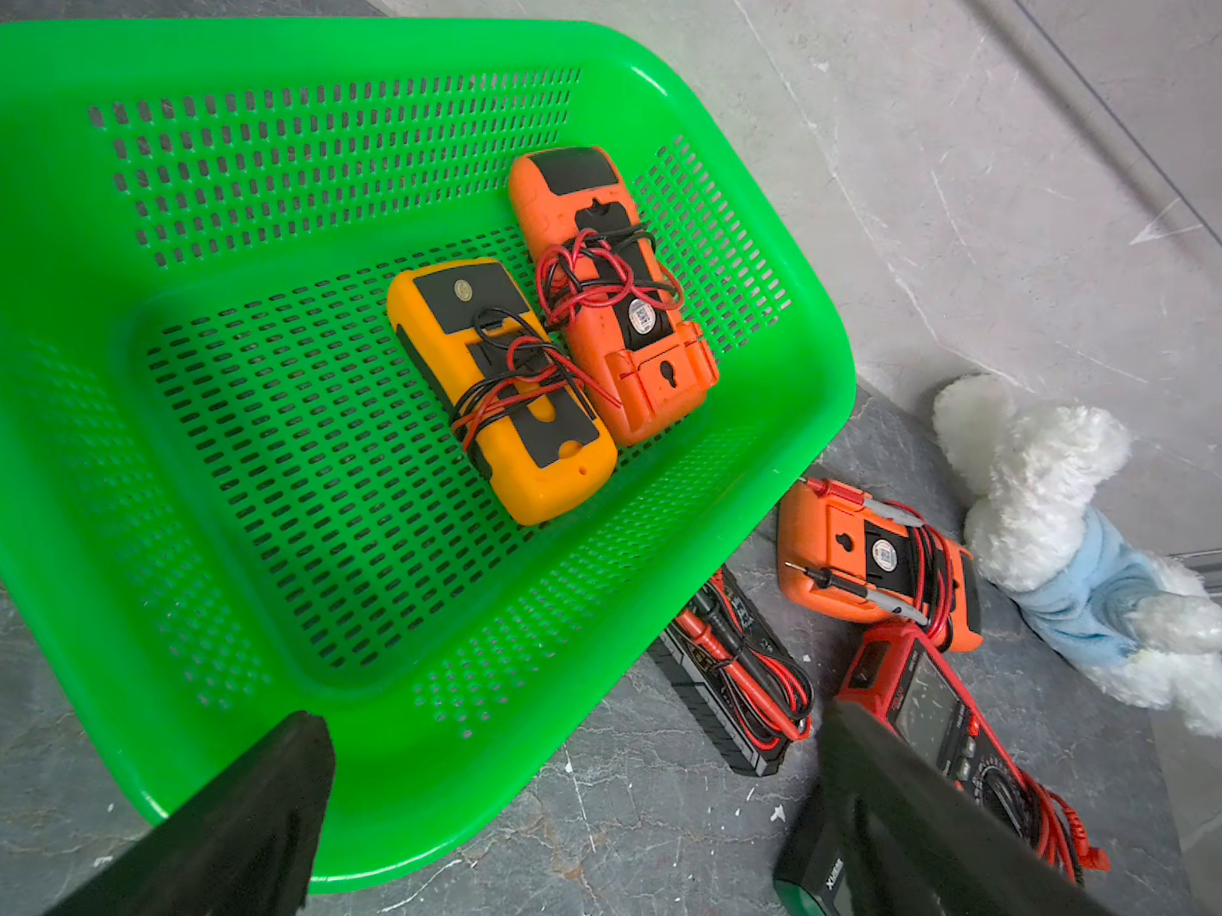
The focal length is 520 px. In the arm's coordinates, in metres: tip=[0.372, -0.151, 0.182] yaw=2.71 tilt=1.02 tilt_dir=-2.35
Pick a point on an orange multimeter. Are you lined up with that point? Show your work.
Orange multimeter: pixel (610, 290)
Going straight down, the gripper lands at: (435, 734)
Offset right in the image ≈ 0.076 m
Offset up in the image ≈ 0.207 m
Image right, in the arm's axes = (cos(yaw), sin(yaw)) = (cos(2.71), sin(2.71)) = (-0.908, 0.418)
Image up, in the arm's axes = (-sin(yaw), cos(yaw)) = (-0.418, -0.908)
Move = offset right × image right + offset up × image up = 0.076 × (-0.908, 0.418) + 0.207 × (-0.418, -0.908) = (-0.156, -0.156) m
Goal = tip + move = (0.372, -0.151) + (-0.156, -0.156) = (0.216, -0.307) m
Length of the move = √((-0.156)² + (-0.156)²) = 0.221 m
Lined up (within 0.02 m)? 0.221 ≥ 0.02, so no
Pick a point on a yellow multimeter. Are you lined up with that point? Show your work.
Yellow multimeter: pixel (501, 388)
Going straight down, the gripper lands at: (435, 734)
Offset right in the image ≈ 0.019 m
Offset up in the image ≈ 0.136 m
Image right, in the arm's axes = (cos(yaw), sin(yaw)) = (cos(2.71), sin(2.71)) = (-0.908, 0.418)
Image up, in the arm's axes = (-sin(yaw), cos(yaw)) = (-0.418, -0.908)
Move = offset right × image right + offset up × image up = 0.019 × (-0.908, 0.418) + 0.136 × (-0.418, -0.908) = (-0.074, -0.116) m
Goal = tip + move = (0.372, -0.151) + (-0.074, -0.116) = (0.298, -0.267) m
Length of the move = √((-0.074)² + (-0.116)²) = 0.138 m
Lined up (within 0.02 m)? 0.138 ≥ 0.02, so no
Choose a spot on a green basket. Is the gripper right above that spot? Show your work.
Green basket: pixel (71, 324)
Going straight down, the gripper lands at: (435, 734)
Offset right in the image ≈ -0.144 m
Offset up in the image ≈ 0.131 m
Image right, in the arm's axes = (cos(yaw), sin(yaw)) = (cos(2.71), sin(2.71)) = (-0.908, 0.418)
Image up, in the arm's axes = (-sin(yaw), cos(yaw)) = (-0.418, -0.908)
Move = offset right × image right + offset up × image up = -0.144 × (-0.908, 0.418) + 0.131 × (-0.418, -0.908) = (0.076, -0.179) m
Goal = tip + move = (0.372, -0.151) + (0.076, -0.179) = (0.448, -0.330) m
Length of the move = √(0.076² + (-0.179)²) = 0.194 m
Lined up (within 0.02 m)? 0.194 ≥ 0.02, so no
